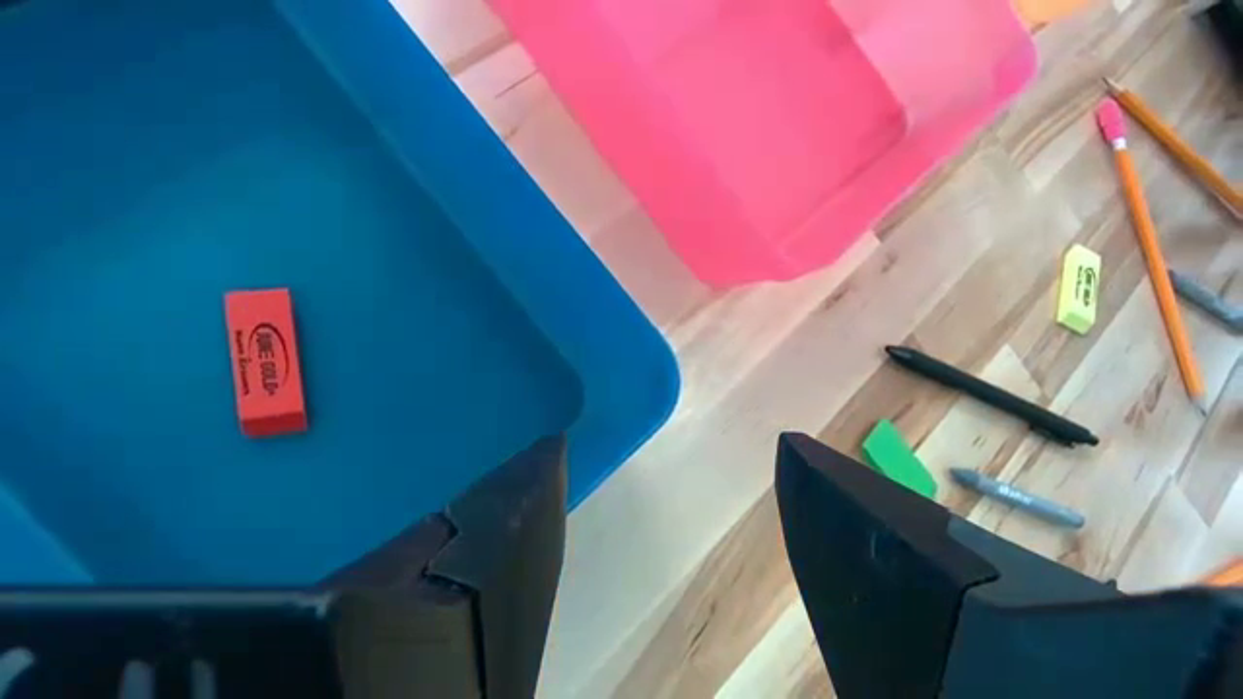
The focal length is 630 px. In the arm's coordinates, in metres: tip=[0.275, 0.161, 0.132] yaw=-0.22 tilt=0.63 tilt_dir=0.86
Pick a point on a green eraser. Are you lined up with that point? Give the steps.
Green eraser: at (898, 461)
Where the gripper would land if lowered vertically: (530, 474)
Error right in the image ≈ 0.176 m
Error up in the image ≈ 0.006 m
Image right, in the arm's axes = (cos(yaw), sin(yaw)) = (cos(-0.22), sin(-0.22)) = (0.976, -0.218)
Image up, in the arm's axes = (-sin(yaw), cos(yaw)) = (0.218, 0.976)
Move = error right × image right + error up × image up = 0.176 × (0.976, -0.218) + 0.006 × (0.218, 0.976) = (0.173, -0.033) m
Goal = tip + move = (0.275, 0.161) + (0.173, -0.033) = (0.448, 0.128) m
Distance to move = √(0.173² + (-0.033)²) = 0.176 m
Lined up (within 0.02 m)? 0.176 ≥ 0.02, so no
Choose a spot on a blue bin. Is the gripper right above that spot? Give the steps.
Blue bin: at (420, 232)
Where the gripper would land if lowered vertically: (530, 474)
Error right in the image ≈ -0.046 m
Error up in the image ≈ 0.093 m
Image right, in the arm's axes = (cos(yaw), sin(yaw)) = (cos(-0.22), sin(-0.22)) = (0.976, -0.218)
Image up, in the arm's axes = (-sin(yaw), cos(yaw)) = (0.218, 0.976)
Move = error right × image right + error up × image up = -0.046 × (0.976, -0.218) + 0.093 × (0.218, 0.976) = (-0.025, 0.101) m
Goal = tip + move = (0.275, 0.161) + (-0.025, 0.101) = (0.250, 0.262) m
Distance to move = √((-0.025)² + 0.101²) = 0.104 m
Lined up (within 0.02 m)? 0.104 ≥ 0.02, so no
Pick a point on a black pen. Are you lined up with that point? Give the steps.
Black pen: at (991, 395)
Where the gripper would land if lowered vertically: (530, 474)
Error right in the image ≈ 0.239 m
Error up in the image ≈ 0.039 m
Image right, in the arm's axes = (cos(yaw), sin(yaw)) = (cos(-0.22), sin(-0.22)) = (0.976, -0.218)
Image up, in the arm's axes = (-sin(yaw), cos(yaw)) = (0.218, 0.976)
Move = error right × image right + error up × image up = 0.239 × (0.976, -0.218) + 0.039 × (0.218, 0.976) = (0.242, -0.014) m
Goal = tip + move = (0.275, 0.161) + (0.242, -0.014) = (0.517, 0.147) m
Distance to move = √(0.242² + (-0.014)²) = 0.242 m
Lined up (within 0.02 m)? 0.242 ≥ 0.02, so no
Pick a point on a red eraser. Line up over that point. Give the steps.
Red eraser: at (263, 360)
Where the gripper would land if lowered vertically: (530, 474)
Error right in the image ≈ -0.096 m
Error up in the image ≈ 0.038 m
Image right, in the arm's axes = (cos(yaw), sin(yaw)) = (cos(-0.22), sin(-0.22)) = (0.976, -0.218)
Image up, in the arm's axes = (-sin(yaw), cos(yaw)) = (0.218, 0.976)
Move = error right × image right + error up × image up = -0.096 × (0.976, -0.218) + 0.038 × (0.218, 0.976) = (-0.085, 0.058) m
Goal = tip + move = (0.275, 0.161) + (-0.085, 0.058) = (0.190, 0.219) m
Distance to move = √((-0.085)² + 0.058²) = 0.103 m
Already lined up (within 0.02 m)? 0.103 ≥ 0.02, so no
